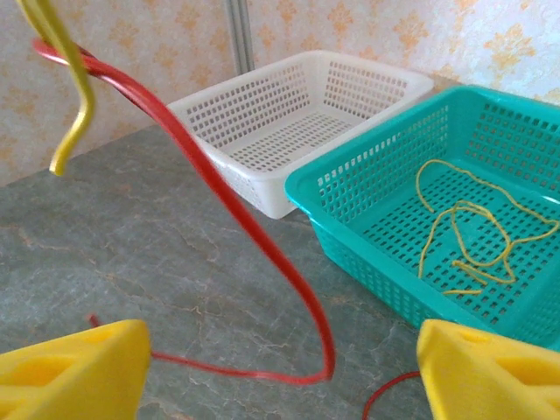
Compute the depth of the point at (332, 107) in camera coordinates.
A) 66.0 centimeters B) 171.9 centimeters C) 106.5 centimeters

A

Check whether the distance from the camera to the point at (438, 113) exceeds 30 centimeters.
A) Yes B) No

A

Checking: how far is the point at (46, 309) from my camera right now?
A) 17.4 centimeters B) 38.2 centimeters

B

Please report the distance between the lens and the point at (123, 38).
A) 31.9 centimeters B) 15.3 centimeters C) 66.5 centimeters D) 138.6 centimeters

C

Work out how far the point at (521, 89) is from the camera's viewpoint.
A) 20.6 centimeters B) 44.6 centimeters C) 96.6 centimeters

B

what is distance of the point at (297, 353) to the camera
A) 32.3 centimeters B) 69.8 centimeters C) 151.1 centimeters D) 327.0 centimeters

A

